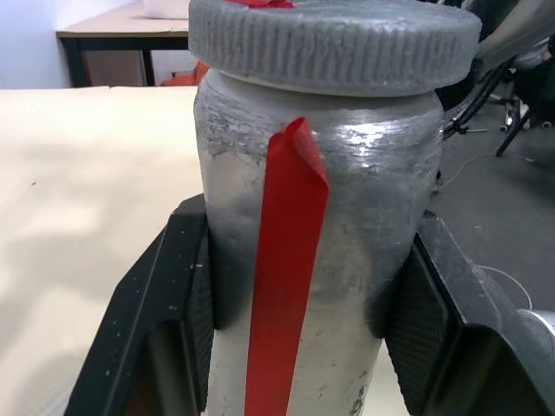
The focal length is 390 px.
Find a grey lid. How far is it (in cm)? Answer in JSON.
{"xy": [340, 44], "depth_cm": 5.5}
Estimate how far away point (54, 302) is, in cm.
27.9
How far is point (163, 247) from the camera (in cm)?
7.0
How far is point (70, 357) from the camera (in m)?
0.241
